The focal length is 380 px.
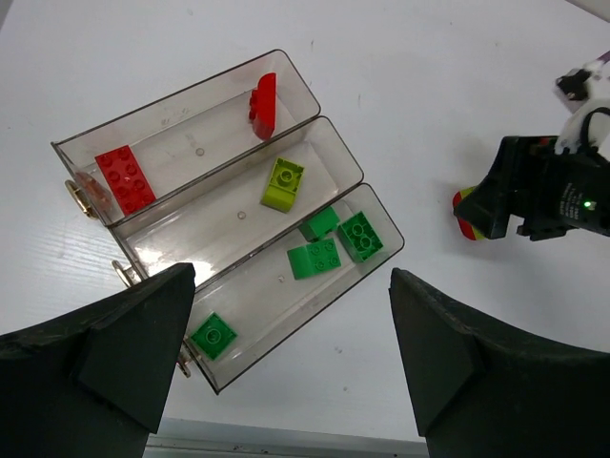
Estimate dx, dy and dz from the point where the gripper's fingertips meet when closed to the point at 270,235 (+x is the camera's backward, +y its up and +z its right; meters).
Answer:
(-0.244, 0.014, -0.030)

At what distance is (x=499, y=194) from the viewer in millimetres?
359

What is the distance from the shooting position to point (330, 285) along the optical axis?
0.404 meters

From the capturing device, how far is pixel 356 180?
1.326ft

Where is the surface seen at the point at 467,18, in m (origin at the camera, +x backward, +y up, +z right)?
(-0.536, 0.310, 0.235)

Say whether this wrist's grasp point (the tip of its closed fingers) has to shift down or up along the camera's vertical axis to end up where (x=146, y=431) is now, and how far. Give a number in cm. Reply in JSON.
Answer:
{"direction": "down", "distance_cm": 4.1}

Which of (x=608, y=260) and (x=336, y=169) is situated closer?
(x=336, y=169)

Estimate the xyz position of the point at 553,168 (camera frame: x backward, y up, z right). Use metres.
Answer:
(-0.326, 0.056, 0.218)

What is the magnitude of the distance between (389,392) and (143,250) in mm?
295

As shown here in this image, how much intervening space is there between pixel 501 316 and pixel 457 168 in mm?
195

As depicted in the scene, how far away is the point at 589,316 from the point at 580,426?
58.4 cm

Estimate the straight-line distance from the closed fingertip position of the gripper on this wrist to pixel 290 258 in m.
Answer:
0.243

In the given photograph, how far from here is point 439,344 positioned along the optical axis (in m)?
0.093

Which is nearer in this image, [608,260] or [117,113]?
[117,113]

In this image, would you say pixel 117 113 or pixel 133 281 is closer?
pixel 133 281

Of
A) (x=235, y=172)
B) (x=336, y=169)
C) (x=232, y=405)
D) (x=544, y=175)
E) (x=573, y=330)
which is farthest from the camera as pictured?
(x=573, y=330)

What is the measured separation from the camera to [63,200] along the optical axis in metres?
0.341

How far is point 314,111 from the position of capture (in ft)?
1.264

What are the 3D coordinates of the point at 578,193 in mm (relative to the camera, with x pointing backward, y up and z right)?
(-311, 33, 229)

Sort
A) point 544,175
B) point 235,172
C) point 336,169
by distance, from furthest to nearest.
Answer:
point 336,169 > point 235,172 > point 544,175

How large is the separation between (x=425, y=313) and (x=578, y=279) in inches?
21.13

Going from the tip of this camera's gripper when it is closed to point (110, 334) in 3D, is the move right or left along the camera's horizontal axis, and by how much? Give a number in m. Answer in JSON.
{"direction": "left", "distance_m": 0.039}

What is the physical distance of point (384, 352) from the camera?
410 mm

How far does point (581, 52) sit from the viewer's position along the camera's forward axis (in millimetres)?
601

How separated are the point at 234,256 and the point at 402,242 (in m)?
0.193

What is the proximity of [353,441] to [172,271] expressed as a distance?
33.7cm

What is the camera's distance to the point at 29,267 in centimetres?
32.4
